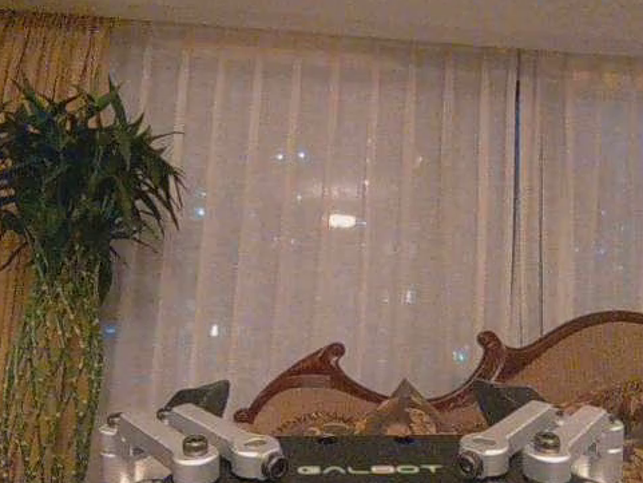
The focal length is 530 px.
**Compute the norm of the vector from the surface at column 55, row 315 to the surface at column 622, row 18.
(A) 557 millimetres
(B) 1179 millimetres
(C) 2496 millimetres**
C

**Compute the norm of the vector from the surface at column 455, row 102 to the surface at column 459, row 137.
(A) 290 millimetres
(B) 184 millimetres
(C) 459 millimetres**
B

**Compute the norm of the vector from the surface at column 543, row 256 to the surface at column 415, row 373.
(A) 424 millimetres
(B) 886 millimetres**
B

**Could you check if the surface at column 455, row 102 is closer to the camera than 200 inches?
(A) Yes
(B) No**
A

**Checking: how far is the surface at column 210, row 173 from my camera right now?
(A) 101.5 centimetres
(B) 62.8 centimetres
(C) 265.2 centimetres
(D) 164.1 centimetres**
C

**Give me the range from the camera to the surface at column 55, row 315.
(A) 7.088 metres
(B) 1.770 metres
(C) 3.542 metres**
B

